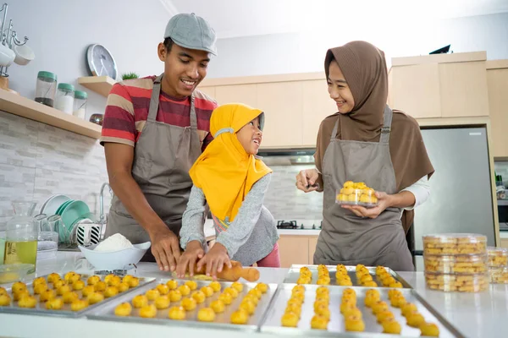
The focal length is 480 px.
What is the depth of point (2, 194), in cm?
208.6
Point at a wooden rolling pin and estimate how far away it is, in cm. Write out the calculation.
Location: (233, 272)
Edges: (194, 269), (258, 274)
Apparent size = √((258 - 194)² + (274 - 269)²) = 64 px
Physical size ≈ 16.9 cm
Distance from the camera = focal length · physical size / apparent size = 480 · 16.9 / 64 = 126.7 cm
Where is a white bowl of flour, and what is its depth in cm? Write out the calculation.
Location: (114, 253)
Edges: (85, 255), (149, 248)
Apparent size = √((149 - 85)² + (255 - 248)²) = 64 px
Physical size ≈ 18.1 cm
Distance from the camera = focal length · physical size / apparent size = 480 · 18.1 / 64 = 135.8 cm
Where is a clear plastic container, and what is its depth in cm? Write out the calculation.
Location: (455, 244)
Edges: (423, 244), (486, 243)
Apparent size = √((486 - 423)² + (244 - 243)²) = 63 px
Physical size ≈ 15.4 cm
Distance from the camera = focal length · physical size / apparent size = 480 · 15.4 / 63 = 117.3 cm
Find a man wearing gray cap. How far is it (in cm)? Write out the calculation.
Location: (159, 140)
Edges: (144, 259), (184, 13)
Apparent size = √((184 - 144)² + (259 - 13)²) = 249 px
Physical size ≈ 91.2 cm
Distance from the camera = focal length · physical size / apparent size = 480 · 91.2 / 249 = 175.8 cm
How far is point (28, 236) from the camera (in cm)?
137.9
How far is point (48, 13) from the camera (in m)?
2.43
